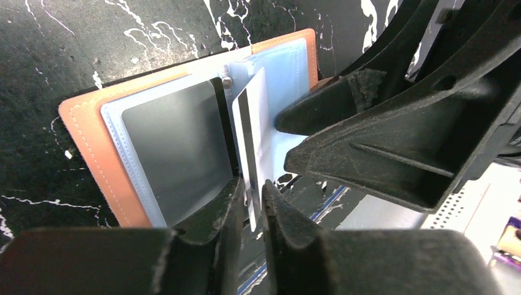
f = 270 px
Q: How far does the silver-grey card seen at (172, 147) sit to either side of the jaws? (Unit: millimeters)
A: left: 40
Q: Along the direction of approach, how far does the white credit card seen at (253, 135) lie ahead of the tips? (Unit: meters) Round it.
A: 0.02
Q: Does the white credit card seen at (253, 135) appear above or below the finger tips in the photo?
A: above
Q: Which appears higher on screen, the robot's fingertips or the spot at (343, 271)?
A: the robot's fingertips
